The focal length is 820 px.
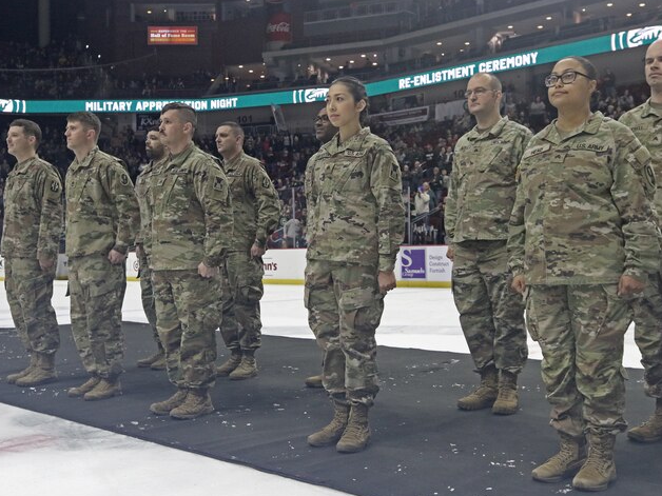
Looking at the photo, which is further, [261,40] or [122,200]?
[261,40]

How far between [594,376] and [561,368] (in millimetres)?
148

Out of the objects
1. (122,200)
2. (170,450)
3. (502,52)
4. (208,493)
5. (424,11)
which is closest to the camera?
(208,493)

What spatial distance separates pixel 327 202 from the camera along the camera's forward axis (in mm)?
4236

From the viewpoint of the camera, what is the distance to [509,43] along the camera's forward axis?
26604 mm

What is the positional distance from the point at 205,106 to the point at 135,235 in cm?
2790

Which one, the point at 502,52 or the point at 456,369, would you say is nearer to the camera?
the point at 456,369

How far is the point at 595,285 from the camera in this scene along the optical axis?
10.8 ft

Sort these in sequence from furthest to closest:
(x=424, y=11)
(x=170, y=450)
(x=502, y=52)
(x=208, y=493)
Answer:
(x=424, y=11)
(x=502, y=52)
(x=170, y=450)
(x=208, y=493)

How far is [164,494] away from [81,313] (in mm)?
2490

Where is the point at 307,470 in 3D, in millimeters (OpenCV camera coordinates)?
(-105, 982, 3635)

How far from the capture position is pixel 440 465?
12.0 ft

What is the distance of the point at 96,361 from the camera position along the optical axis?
5.53 meters

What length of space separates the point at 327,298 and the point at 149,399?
1801mm

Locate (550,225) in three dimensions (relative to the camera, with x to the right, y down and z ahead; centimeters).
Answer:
(92, -9, 342)

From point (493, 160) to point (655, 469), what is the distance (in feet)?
6.58

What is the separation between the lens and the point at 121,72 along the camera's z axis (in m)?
36.0

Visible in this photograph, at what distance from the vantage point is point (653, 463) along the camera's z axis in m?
3.61

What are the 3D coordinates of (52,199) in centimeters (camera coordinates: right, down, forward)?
(-202, -35, 601)

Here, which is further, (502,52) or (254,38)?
(254,38)

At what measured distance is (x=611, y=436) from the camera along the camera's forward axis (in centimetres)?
332

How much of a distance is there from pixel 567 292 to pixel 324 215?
1362 millimetres

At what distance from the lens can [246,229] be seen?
655 centimetres
